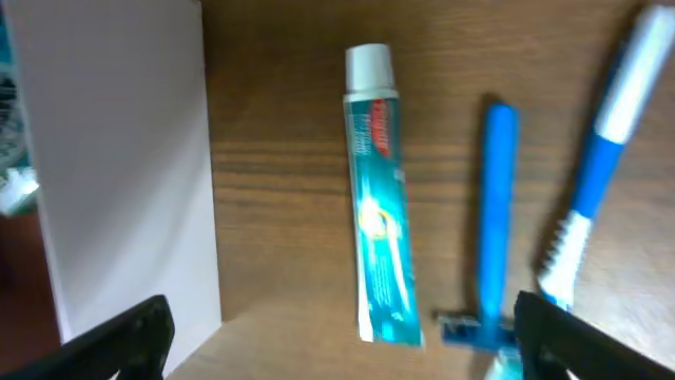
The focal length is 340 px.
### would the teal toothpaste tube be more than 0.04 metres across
No

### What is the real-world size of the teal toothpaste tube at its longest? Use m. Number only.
0.147

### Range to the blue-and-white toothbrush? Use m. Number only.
0.136

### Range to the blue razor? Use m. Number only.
0.151

